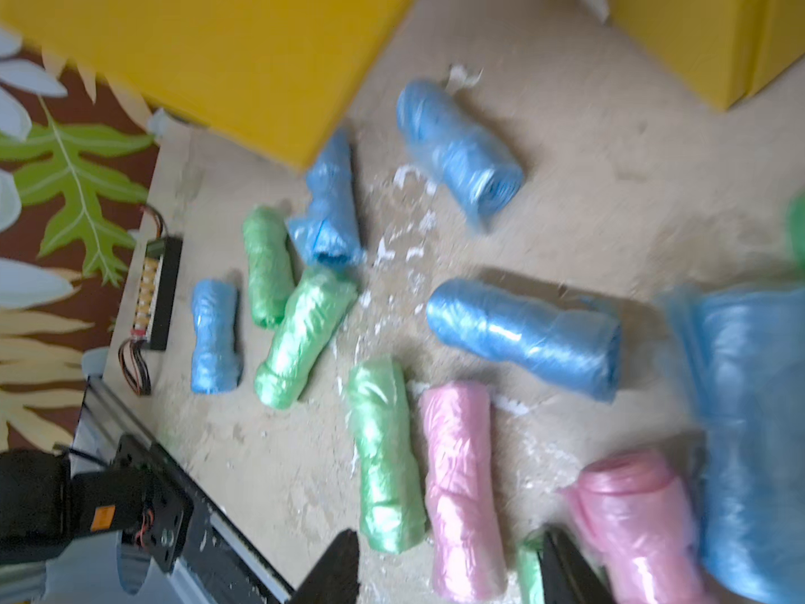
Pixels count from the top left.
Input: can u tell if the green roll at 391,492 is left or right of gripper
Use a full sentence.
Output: In this image, the green roll at 391,492 sits on the gripper's left.
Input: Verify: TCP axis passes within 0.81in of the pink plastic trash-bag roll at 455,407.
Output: no
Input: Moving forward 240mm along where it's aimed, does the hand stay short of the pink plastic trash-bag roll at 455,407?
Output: no
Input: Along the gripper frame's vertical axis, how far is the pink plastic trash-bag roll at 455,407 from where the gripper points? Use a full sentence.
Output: The up/down move of the end effector in its own frame that lines it up with the pink plastic trash-bag roll at 455,407 is 1.3in down.
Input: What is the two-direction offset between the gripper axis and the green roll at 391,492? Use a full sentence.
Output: Aligning the claw with the green roll at 391,492 in the tool frame takes 1.3in left and 3.4in down.
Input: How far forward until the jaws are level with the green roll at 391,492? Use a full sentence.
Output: The forward distance from the fingertips along the gripper's axis to the green roll at 391,492 is 3.8in.
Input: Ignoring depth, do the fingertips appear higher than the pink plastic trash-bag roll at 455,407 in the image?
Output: No.
